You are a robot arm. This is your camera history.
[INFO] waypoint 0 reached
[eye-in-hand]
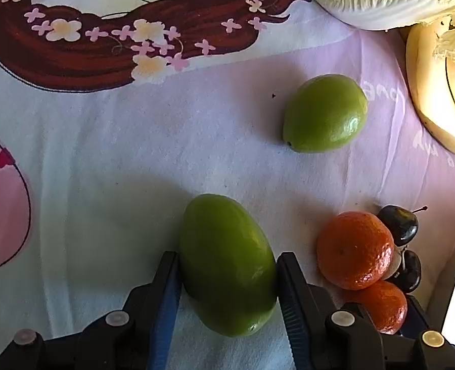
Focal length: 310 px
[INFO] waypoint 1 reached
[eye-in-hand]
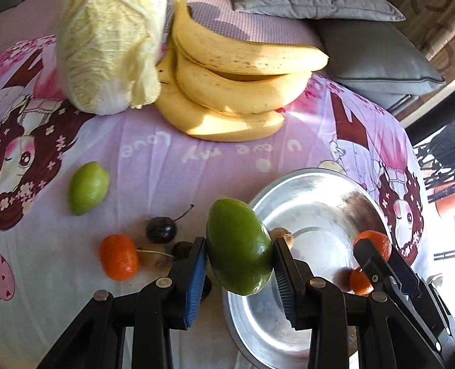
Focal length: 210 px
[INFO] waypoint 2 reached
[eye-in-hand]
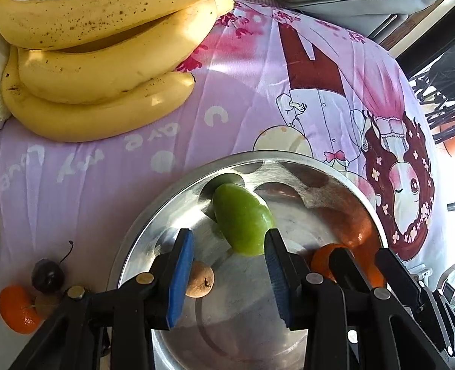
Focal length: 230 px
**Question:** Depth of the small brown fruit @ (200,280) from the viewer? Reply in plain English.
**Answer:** 5.6 inches or so.

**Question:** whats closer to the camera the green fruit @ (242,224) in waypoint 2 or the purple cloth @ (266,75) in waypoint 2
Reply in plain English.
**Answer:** The green fruit.

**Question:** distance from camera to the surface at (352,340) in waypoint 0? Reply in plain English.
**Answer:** Maybe 2.7 inches.

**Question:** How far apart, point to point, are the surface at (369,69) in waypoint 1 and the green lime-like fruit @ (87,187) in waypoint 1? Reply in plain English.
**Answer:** Estimated: 20.6 inches.

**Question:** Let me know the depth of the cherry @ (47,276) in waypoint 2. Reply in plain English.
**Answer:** 4.7 inches or so.

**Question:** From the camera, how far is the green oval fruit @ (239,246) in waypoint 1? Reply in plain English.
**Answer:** Roughly 4.1 inches from the viewpoint.

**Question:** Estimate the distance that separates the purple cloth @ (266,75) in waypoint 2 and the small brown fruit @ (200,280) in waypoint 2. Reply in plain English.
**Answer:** They're about 7.8 inches apart.

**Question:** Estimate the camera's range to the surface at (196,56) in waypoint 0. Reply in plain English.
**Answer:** 5.7 inches.

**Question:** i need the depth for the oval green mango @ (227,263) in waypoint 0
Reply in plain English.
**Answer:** Approximately 4.2 inches.

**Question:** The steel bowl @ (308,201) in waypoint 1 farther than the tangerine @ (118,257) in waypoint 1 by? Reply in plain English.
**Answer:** 3.4 inches behind.

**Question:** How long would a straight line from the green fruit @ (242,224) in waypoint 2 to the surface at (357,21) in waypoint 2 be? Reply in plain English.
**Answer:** My estimate is 16.5 inches.

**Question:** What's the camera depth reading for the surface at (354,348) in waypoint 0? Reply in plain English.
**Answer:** 2.6 inches or so.

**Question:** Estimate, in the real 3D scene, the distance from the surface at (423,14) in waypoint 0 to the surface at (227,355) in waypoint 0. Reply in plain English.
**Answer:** Best guess: 8.8 inches.

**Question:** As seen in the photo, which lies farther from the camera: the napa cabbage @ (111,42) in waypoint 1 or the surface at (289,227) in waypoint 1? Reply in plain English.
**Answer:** The surface at (289,227) in waypoint 1, it's more distant.

